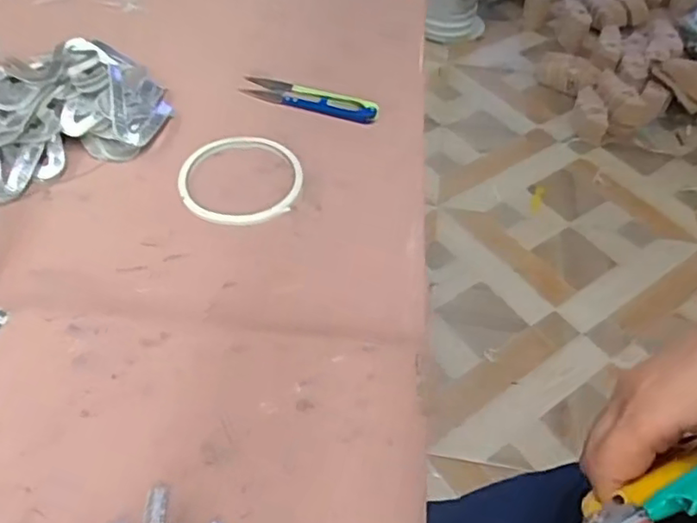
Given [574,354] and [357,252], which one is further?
[574,354]

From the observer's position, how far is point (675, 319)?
1.281 m

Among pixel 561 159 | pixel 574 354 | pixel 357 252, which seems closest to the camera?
pixel 357 252

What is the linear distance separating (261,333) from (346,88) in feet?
0.882

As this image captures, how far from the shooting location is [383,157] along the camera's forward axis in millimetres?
479

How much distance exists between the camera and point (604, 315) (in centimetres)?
129.4

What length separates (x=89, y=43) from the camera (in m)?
0.541

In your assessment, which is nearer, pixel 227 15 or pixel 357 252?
pixel 357 252

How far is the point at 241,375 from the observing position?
0.322 m

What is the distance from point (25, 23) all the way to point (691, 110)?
1646 mm

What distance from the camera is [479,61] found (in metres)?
1.871

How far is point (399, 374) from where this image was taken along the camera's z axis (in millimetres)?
331

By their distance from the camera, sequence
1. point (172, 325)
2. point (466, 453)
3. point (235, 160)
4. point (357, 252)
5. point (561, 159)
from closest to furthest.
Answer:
point (172, 325) → point (357, 252) → point (235, 160) → point (466, 453) → point (561, 159)

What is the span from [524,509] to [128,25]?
524 millimetres

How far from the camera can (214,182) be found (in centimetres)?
44.6

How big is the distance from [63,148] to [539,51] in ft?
5.692

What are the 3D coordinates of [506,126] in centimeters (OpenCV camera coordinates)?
(42.3, -36.2, 166.1)

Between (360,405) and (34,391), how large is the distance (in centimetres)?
16.6

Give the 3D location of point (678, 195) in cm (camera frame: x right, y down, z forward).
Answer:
(81.9, -16.4, 155.5)

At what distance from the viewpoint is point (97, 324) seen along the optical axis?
33.5 cm

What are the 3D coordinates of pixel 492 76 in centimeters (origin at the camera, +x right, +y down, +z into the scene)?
(42.6, -54.7, 183.1)

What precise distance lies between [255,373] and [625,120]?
5.195 feet

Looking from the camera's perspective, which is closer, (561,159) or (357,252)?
(357,252)
